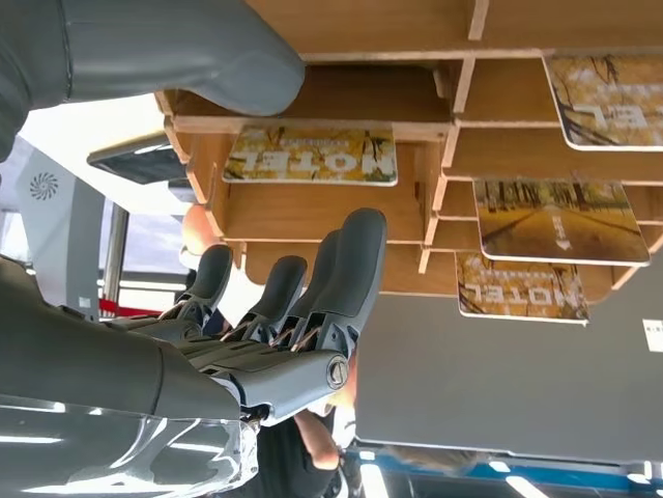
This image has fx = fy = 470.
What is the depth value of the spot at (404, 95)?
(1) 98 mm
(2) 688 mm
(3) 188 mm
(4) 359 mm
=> 3
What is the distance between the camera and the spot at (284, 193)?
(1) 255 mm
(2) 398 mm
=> 1
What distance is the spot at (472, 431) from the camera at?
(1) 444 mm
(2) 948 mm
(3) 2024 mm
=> 1
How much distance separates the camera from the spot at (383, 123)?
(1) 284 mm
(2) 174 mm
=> 2
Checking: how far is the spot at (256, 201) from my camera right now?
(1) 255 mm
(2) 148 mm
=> 1
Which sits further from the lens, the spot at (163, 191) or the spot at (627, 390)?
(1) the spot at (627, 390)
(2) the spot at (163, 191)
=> 2
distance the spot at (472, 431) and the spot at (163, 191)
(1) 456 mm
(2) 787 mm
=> 1
